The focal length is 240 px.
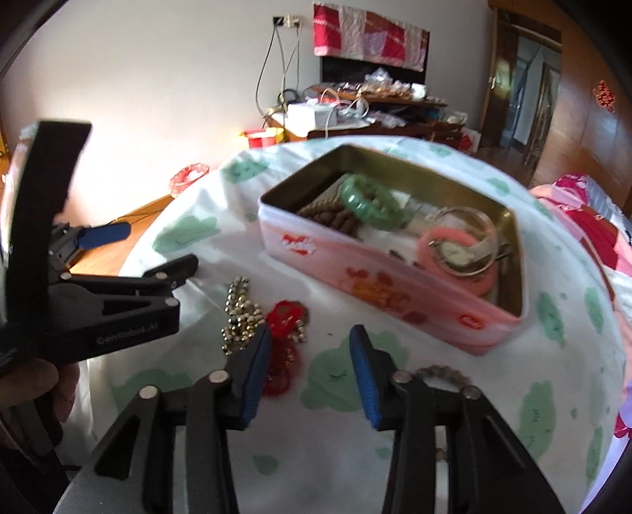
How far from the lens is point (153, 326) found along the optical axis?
98 millimetres

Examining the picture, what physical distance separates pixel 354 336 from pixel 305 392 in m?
0.05

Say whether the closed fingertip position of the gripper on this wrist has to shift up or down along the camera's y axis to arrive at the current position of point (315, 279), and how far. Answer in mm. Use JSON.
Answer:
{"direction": "up", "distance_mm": 29}

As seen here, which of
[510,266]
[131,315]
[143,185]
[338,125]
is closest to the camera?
[131,315]

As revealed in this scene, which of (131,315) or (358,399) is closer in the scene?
(131,315)

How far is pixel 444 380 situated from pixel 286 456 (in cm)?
10.2

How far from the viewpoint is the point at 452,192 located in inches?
8.29

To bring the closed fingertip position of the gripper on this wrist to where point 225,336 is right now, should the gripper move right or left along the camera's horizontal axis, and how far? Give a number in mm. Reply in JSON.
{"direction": "left", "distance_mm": 52}

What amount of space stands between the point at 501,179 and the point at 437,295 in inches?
13.89

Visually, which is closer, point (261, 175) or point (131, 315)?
point (131, 315)

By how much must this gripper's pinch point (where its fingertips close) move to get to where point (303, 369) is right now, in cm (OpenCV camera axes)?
(-0.4, 2.2, 0.4)

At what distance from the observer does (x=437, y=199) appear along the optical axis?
22.8cm

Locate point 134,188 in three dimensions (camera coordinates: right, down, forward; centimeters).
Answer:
(-107.9, -50.0, 114.7)

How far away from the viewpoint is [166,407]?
0.06 m

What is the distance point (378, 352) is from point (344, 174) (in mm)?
227

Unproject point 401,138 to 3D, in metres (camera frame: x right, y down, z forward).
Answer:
(0.162, -0.230, 0.358)

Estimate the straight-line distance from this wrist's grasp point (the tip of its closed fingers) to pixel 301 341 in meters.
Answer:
0.02

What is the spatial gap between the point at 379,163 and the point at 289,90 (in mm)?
1351

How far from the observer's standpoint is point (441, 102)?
117.3 centimetres

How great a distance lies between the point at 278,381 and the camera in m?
0.12

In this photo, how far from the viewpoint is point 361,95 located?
39.76 inches

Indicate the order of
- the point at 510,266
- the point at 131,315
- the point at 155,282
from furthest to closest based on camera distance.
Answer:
the point at 510,266, the point at 155,282, the point at 131,315

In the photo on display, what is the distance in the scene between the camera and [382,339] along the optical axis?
14.3 centimetres

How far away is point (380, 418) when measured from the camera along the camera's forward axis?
0.06 meters

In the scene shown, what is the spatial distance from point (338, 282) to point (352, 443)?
0.10m

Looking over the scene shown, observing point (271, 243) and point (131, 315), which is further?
point (271, 243)

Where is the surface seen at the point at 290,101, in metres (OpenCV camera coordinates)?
(-0.111, -1.021, 1.209)
